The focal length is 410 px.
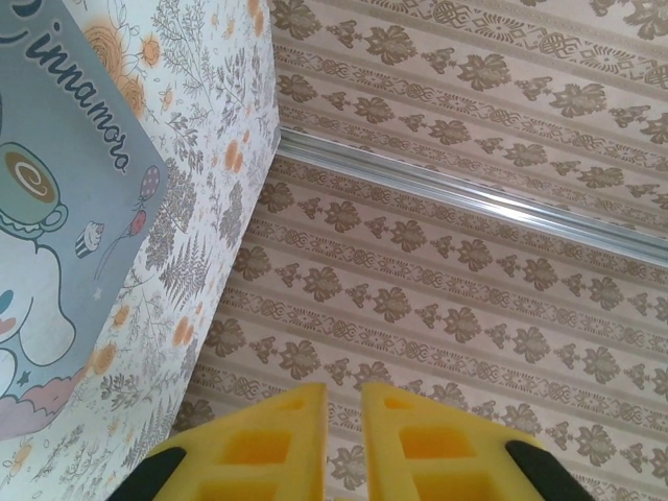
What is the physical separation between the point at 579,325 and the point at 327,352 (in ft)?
1.595

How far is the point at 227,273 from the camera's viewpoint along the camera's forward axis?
679mm

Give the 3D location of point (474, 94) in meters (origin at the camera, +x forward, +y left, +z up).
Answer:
(0.597, -0.202, 0.231)

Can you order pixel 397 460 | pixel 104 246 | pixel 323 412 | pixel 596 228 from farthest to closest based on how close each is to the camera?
pixel 596 228
pixel 104 246
pixel 323 412
pixel 397 460

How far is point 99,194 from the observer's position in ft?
0.508

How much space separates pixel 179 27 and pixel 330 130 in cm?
48.1

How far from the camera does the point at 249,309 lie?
2.387 feet

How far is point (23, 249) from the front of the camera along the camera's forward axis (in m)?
0.126

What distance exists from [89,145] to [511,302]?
2.533ft

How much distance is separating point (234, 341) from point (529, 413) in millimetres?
537

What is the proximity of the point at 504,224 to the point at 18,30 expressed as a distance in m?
0.836

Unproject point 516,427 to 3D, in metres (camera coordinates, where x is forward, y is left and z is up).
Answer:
(0.705, -0.312, -0.308)

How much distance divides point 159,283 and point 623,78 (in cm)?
60.5

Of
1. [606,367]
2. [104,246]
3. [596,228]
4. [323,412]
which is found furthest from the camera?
[596,228]

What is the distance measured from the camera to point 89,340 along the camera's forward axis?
0.179 m

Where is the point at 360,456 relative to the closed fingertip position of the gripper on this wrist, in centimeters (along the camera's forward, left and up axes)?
(57.4, -3.6, -30.5)

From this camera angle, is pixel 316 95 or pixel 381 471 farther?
pixel 316 95

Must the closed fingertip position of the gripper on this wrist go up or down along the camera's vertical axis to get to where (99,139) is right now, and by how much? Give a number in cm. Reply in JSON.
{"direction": "up", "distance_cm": 7.5}

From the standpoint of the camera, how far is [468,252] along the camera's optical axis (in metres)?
0.800

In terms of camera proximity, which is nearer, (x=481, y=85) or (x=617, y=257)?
(x=481, y=85)

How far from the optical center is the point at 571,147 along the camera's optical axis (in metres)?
0.643

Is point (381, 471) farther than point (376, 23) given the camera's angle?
No

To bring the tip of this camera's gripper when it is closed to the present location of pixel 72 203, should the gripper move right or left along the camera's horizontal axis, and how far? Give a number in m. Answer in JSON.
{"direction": "left", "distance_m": 0.095}

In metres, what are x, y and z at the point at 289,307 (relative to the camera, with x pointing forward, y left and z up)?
(0.735, 0.087, -0.101)

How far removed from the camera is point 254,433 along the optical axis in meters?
0.071

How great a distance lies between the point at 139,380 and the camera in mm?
438

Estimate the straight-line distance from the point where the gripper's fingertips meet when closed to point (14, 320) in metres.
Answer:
0.114
